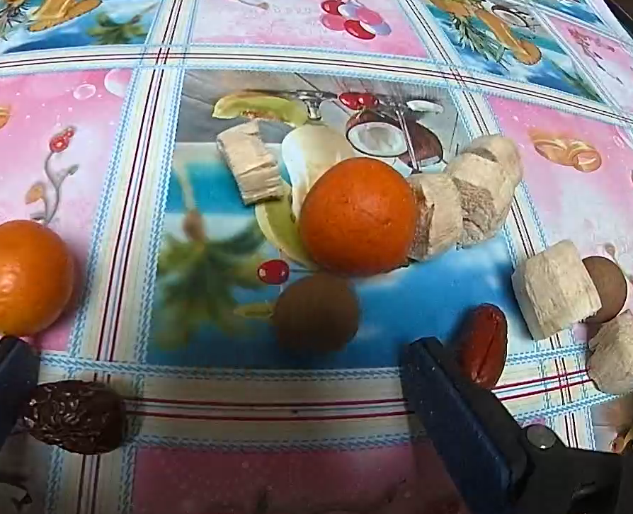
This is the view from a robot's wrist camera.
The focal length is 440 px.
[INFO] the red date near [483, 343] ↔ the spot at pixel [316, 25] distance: 17.4 centimeters
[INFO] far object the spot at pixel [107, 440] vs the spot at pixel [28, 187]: the spot at pixel [28, 187]
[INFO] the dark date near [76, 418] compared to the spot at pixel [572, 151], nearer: the dark date near [76, 418]
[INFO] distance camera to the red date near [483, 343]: 11.8 centimeters
